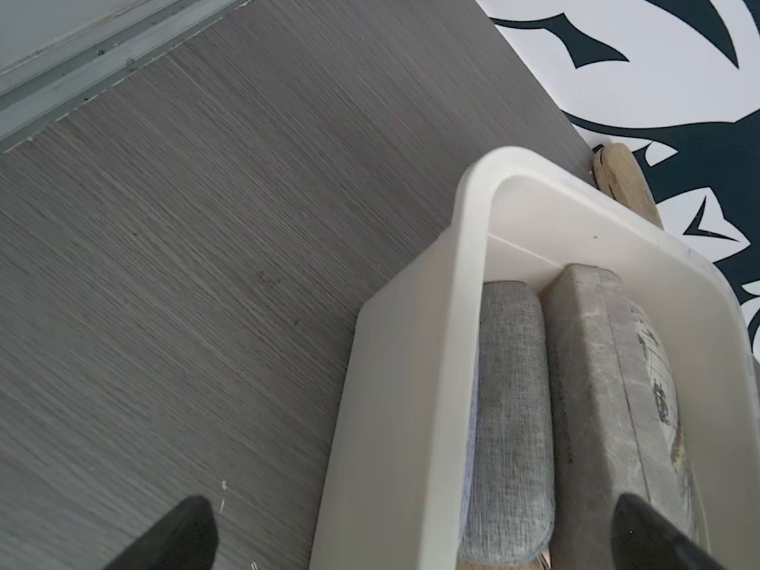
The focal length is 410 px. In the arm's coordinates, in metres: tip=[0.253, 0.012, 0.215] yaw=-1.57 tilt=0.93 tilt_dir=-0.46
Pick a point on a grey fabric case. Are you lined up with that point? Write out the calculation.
Grey fabric case: pixel (512, 490)
Going straight down, the gripper lands at: (241, 471)
Offset right in the picture ≈ 0.100 m
Offset up in the picture ≈ -0.005 m
Picture right, in the arm's axes = (cos(yaw), sin(yaw)) = (cos(-1.57), sin(-1.57)) = (0.001, -1.000)
Picture up, in the arm's axes = (-sin(yaw), cos(yaw)) = (1.000, 0.001)
Move = offset right × picture right + offset up × picture up = 0.100 × (0.001, -1.000) + (-0.005) × (1.000, 0.001) = (-0.005, -0.100) m
Goal = tip + move = (0.253, 0.012) + (-0.005, -0.100) = (0.248, -0.088) m
Distance to move = √((-0.005)² + (-0.100)²) = 0.100 m
Lined up (within 0.02 m)? 0.100 ≥ 0.02, so no
